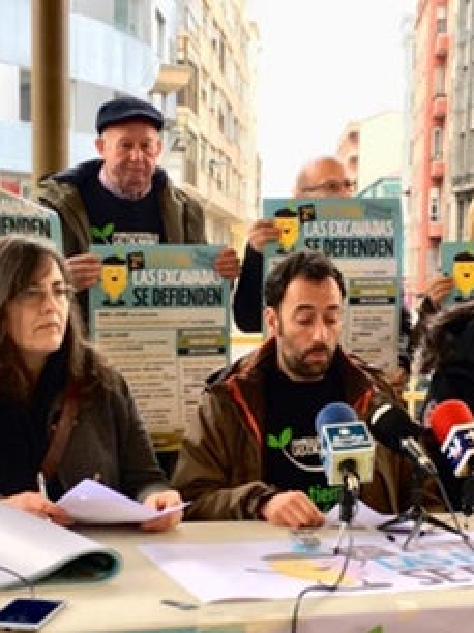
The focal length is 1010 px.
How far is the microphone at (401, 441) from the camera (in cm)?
191.1
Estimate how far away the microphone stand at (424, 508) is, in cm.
197.7
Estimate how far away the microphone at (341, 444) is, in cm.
178.4
